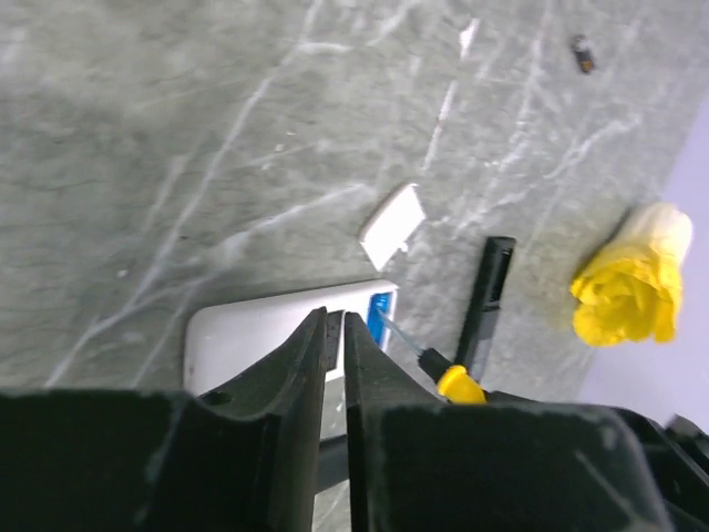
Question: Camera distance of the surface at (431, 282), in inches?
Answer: 12.4

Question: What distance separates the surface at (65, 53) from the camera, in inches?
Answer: 5.3

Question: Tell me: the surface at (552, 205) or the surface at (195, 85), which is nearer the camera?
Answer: surface at (195, 85)

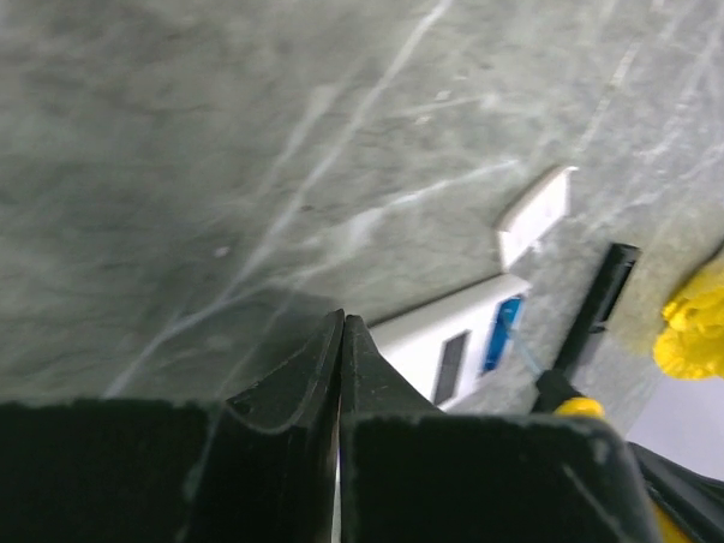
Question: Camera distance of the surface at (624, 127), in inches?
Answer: 9.6

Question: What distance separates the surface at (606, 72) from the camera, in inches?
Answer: 8.2

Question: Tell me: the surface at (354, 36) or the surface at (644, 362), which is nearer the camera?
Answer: surface at (354, 36)

